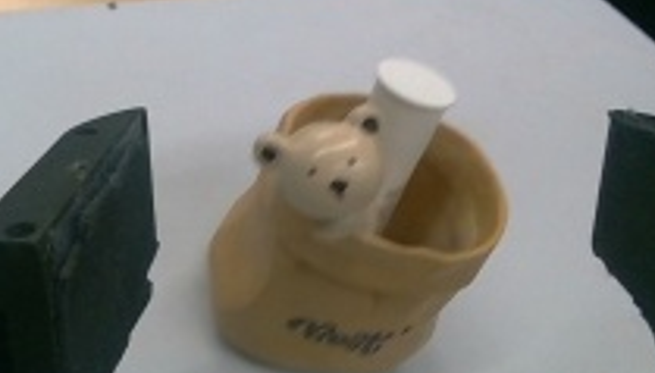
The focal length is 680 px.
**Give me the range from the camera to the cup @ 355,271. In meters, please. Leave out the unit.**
0.199

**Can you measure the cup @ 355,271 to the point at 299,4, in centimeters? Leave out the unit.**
24.9

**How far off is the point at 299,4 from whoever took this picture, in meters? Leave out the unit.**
0.406

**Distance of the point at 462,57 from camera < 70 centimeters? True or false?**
true

